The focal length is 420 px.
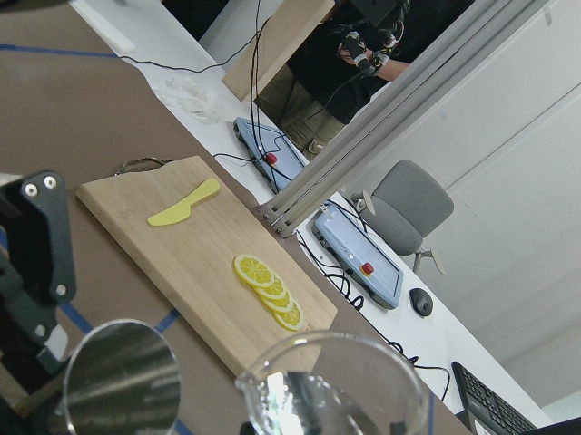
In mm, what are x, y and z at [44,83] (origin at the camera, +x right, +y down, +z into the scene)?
(-321, -172, 542)

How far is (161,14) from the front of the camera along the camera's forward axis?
1.330 m

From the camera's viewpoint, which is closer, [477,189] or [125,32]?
[125,32]

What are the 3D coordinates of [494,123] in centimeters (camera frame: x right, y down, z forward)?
(110.3, -50.4, 228.4)

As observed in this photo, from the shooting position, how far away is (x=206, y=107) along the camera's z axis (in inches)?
41.18

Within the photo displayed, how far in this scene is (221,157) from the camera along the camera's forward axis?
97.7 centimetres

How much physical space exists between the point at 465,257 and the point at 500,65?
43.77 inches

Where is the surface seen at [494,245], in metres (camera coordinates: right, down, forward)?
(1.202, 0.173, 2.491)

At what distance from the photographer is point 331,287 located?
0.715 m

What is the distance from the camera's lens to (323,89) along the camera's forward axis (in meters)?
1.551

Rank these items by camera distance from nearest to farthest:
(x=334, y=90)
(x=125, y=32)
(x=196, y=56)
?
(x=125, y=32), (x=196, y=56), (x=334, y=90)

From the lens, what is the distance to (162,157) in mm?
618

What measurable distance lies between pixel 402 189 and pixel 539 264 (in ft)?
3.328

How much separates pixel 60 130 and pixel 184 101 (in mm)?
531

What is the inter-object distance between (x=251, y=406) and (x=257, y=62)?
1154mm

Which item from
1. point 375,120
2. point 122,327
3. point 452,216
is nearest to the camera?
point 122,327

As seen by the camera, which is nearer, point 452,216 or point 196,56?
point 196,56

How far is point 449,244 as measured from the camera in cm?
257.4

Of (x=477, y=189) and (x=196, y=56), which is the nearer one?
(x=196, y=56)

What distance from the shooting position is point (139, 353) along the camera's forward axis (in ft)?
0.533

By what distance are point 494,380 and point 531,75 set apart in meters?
1.640

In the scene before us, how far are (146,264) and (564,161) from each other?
2439mm

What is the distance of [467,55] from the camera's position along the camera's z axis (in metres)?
0.545
